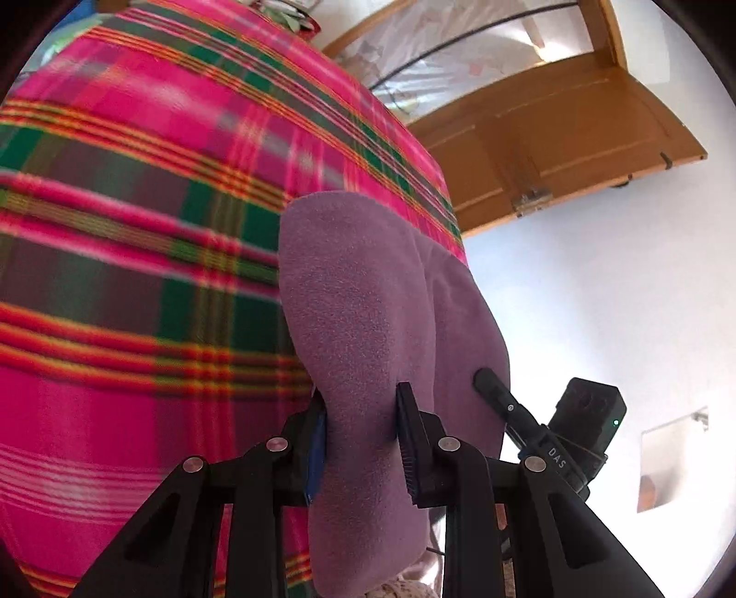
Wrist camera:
**Question:** What's the depth to the spot at (479,510) (centimeters)?
**Answer:** About 5.1 centimetres.

**Question:** Now find how far the spot at (216,141) is from the spot at (285,110). Use centimeters.
**Answer:** They're about 11.6 centimetres apart.

**Question:** Estimate depth: the spot at (503,189). Use centimeters.
**Answer:** Around 103.9 centimetres.

**Question:** The spot at (594,322) is how far from the camera (centimeters)?
**Answer:** 91.9 centimetres from the camera.

**Question:** How far into the scene is the spot at (216,141), counting from the camera (centimeters)?
**Answer:** 17.1 centimetres or so.

**Question:** How far is the spot at (583,172) from where the picture was taken (centimeters)?
**Answer:** Roughly 79.1 centimetres from the viewpoint.

**Question:** Where along the depth axis is the spot at (437,155), counting from the camera (centimeters)?
**Answer:** Maybe 134.1 centimetres.

**Question:** Length of the straight line joining the spot at (583,172) and the spot at (594,322) (centimeters)?
**Answer:** About 62.7 centimetres.

